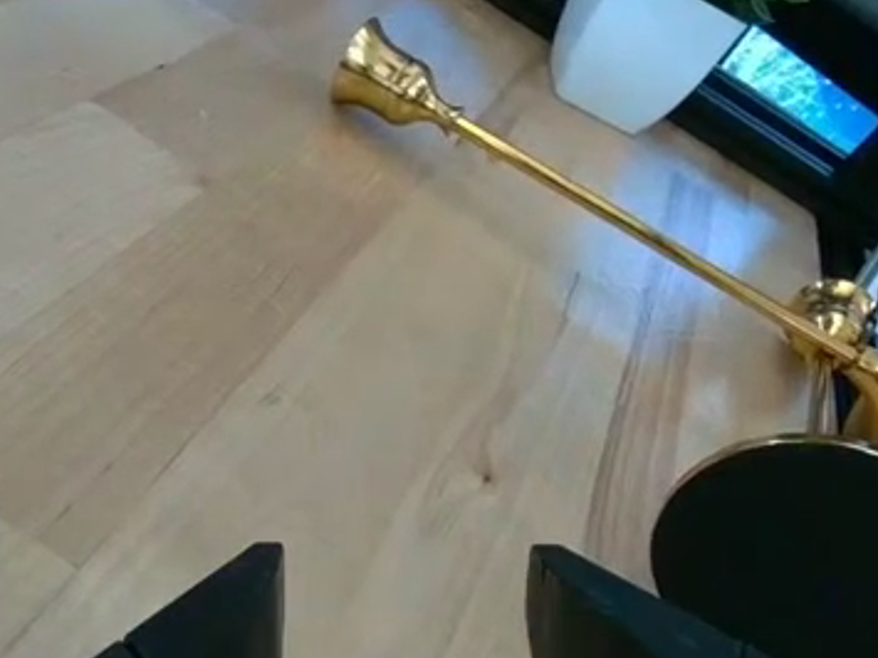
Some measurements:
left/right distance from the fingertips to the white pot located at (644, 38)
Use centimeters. Just about 13.7cm to the right.
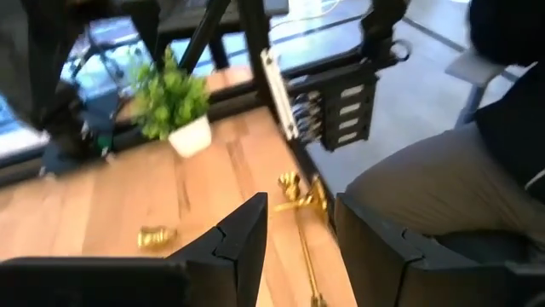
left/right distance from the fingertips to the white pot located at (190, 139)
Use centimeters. Just about 15.0cm to the left.
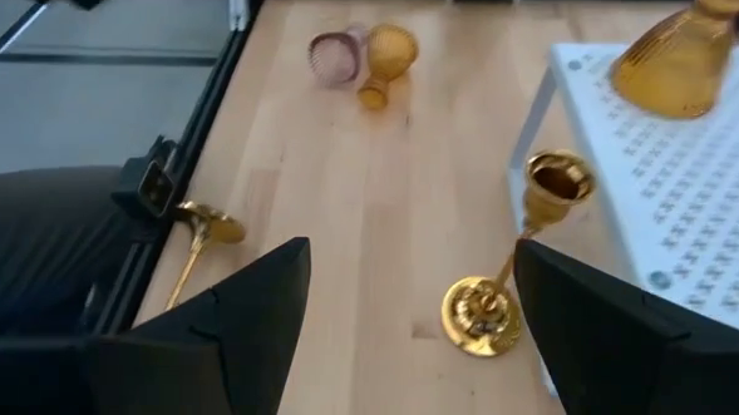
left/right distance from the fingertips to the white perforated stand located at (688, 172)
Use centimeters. Just about 17.4cm to the right.
